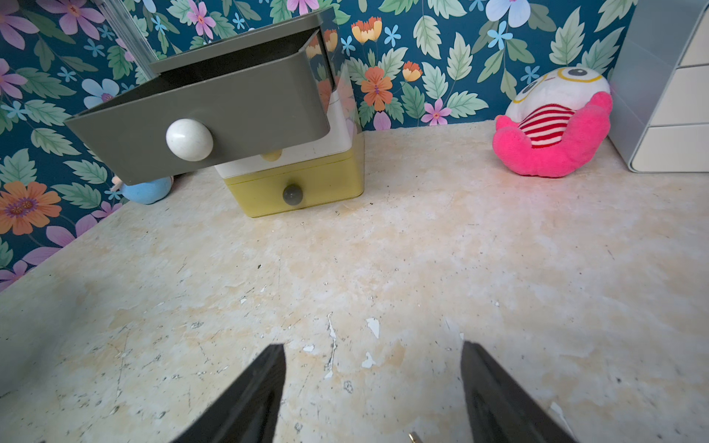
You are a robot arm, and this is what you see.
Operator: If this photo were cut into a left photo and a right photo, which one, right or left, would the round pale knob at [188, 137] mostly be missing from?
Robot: Right
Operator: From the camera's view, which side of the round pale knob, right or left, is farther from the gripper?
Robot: Left
